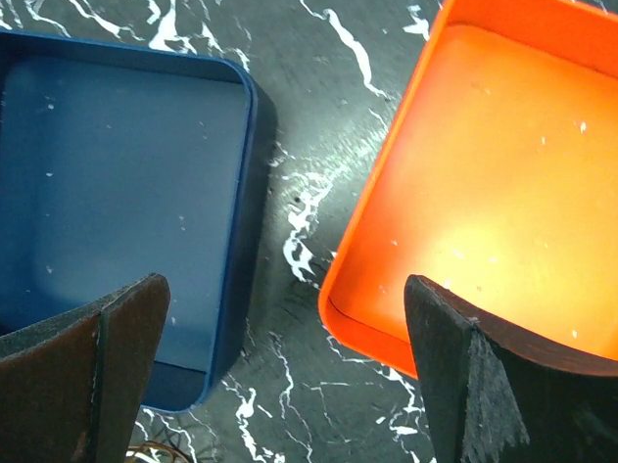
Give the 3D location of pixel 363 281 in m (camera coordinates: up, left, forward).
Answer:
(-0.030, -0.033, 0.258)

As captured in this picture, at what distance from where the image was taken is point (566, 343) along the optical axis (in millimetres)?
247

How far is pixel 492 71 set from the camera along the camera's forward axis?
241 millimetres

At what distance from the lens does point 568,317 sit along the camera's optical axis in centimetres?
24.6

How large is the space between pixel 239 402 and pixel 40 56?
0.258 metres

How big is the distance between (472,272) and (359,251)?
6.7cm

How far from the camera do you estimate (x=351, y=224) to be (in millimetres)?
204

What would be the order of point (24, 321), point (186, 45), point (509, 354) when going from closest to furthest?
point (509, 354)
point (186, 45)
point (24, 321)

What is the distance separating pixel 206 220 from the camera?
0.872 ft

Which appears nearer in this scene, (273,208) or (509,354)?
(509,354)

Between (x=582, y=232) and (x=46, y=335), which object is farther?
(x=582, y=232)

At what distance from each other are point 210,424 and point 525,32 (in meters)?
0.300

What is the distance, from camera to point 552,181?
0.242 meters

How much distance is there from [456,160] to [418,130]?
0.028 meters

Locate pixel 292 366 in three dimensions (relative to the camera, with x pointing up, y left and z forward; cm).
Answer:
(-8.6, 1.1, 26.9)

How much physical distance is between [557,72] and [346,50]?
11.9cm

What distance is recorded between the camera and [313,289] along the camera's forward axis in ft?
0.865

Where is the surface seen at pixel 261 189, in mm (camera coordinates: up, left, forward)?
(25, 28, 250)

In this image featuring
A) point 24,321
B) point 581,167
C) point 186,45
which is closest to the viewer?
point 581,167

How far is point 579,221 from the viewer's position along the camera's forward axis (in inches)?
9.52

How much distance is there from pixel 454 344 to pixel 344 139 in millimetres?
175

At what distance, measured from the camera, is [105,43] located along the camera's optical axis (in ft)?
0.690

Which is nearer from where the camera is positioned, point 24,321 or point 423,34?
point 423,34
